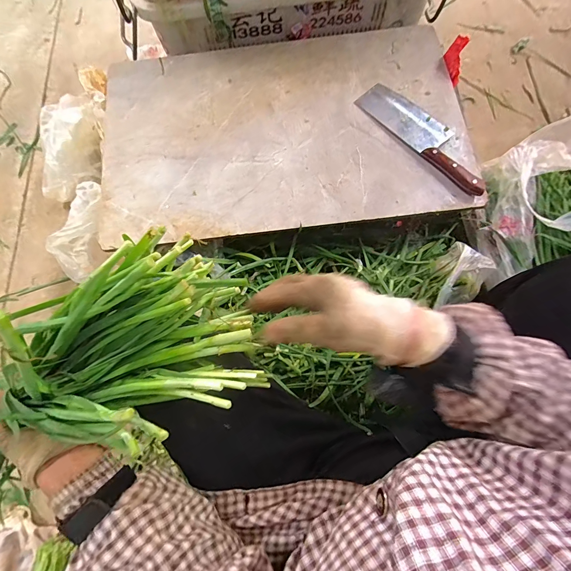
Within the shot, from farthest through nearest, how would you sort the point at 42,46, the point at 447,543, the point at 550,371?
the point at 42,46 > the point at 550,371 > the point at 447,543

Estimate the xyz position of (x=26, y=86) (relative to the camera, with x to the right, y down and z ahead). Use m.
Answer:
(-0.884, -0.678, 1.074)

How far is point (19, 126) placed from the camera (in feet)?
3.381

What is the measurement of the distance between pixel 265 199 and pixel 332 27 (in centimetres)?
51.2

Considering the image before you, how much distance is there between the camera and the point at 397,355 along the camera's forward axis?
262 mm

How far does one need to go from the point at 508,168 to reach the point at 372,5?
473 mm

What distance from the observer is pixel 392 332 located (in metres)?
0.262

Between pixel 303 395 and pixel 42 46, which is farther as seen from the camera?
pixel 42 46

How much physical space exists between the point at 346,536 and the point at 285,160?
54.7 centimetres

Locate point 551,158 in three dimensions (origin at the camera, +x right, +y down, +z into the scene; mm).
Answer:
(484, -231, 573)

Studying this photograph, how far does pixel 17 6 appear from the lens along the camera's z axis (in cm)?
119.8

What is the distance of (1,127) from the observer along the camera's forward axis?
1.030 metres

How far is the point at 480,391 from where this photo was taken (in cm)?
25.8

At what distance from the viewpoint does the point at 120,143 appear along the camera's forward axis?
2.000 feet

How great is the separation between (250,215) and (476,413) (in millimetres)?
432

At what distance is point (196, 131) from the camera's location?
24.02 inches

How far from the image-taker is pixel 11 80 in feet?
3.556

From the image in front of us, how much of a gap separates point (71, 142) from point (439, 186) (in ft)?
2.870

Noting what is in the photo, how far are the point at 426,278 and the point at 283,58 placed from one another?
548mm

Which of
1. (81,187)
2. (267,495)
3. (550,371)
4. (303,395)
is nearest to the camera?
(550,371)

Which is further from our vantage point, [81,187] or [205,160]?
[81,187]

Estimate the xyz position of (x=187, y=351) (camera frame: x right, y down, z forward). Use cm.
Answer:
(-9.0, 6.1, 28.9)
